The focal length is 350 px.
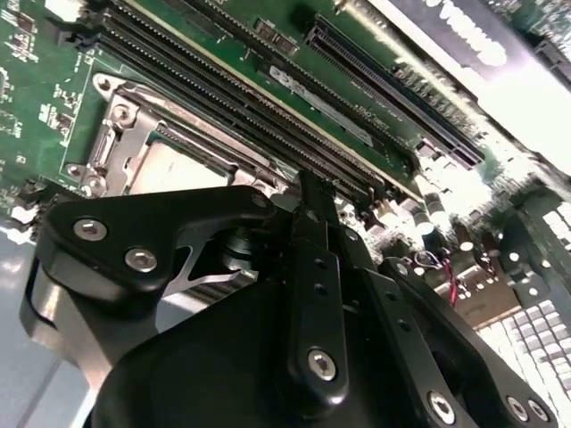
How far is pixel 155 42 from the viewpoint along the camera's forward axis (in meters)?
0.131

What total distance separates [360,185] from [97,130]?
126 mm

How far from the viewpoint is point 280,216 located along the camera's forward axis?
12.0cm

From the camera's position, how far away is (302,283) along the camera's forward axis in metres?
0.082

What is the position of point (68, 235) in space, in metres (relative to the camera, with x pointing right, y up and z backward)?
(-0.042, -0.005, -0.069)

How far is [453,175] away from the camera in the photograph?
0.164 meters

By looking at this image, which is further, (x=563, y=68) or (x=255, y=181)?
(x=255, y=181)

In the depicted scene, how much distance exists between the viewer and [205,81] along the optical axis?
0.140 meters

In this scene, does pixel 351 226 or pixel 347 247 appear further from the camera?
pixel 351 226

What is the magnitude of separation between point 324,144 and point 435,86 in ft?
0.165

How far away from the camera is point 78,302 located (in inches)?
2.73

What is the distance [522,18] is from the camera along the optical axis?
0.394 feet

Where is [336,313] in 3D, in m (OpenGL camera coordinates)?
(0.011, -0.022, -0.077)

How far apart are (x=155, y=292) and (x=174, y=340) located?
1.1cm

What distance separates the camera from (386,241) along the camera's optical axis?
0.196 metres

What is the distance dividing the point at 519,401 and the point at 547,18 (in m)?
0.123

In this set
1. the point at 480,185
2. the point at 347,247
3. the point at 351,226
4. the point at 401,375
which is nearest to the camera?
the point at 401,375

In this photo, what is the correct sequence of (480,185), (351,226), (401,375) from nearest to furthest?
(401,375) → (480,185) → (351,226)

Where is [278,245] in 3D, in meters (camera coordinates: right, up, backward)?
(-0.002, -0.011, -0.113)

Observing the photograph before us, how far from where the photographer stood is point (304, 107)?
0.121 metres

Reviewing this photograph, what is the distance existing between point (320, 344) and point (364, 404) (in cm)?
1.4

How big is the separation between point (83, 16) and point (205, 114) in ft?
0.177

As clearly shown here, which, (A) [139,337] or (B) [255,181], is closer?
(A) [139,337]
